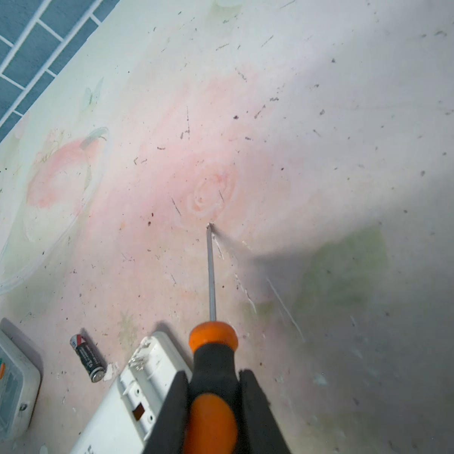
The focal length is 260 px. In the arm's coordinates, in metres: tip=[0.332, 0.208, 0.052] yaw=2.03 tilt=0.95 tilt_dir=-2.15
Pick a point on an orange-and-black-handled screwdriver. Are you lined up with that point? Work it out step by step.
Orange-and-black-handled screwdriver: at (213, 338)
Spot straight below the gripper: (259, 368)
Offset right in the image ≈ 0.004 m
Offset up in the image ≈ 0.015 m
Image right, in the arm's axes = (cos(yaw), sin(yaw)) = (cos(2.03), sin(2.03)) = (-0.443, 0.896)
Image up, in the arm's axes = (-sin(yaw), cos(yaw)) = (-0.896, -0.443)
Move = offset right * image right + offset up * image up = 0.004 * (-0.443, 0.896) + 0.015 * (-0.896, -0.443) = (-0.015, -0.003) m
Target = tip + move = (0.332, 0.208) + (-0.015, -0.003) = (0.317, 0.205) m
Length of the move = sqrt((-0.015)^2 + (-0.003)^2) = 0.015 m
Lined up (within 0.02 m)? 0.015 < 0.02, so yes
